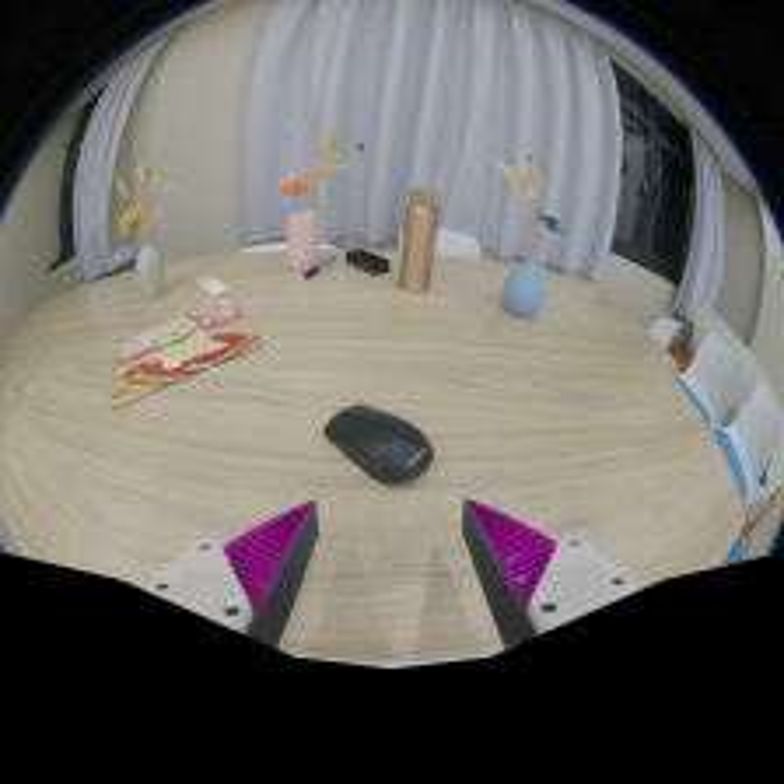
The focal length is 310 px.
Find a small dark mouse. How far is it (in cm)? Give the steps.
Location: (390, 449)
Edge pixels: (362, 464), (398, 421)
Size in pixels = √((398 − 362)² + (464 − 421)²) = 56 px
Physical size ≈ 5.1 cm
Distance from the camera = focal length × physical size ÷ size in pixels = 310 × 5.1 ÷ 56 = 28.2 cm
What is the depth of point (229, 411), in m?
0.31
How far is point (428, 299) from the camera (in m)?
0.58
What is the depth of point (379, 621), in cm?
17.2
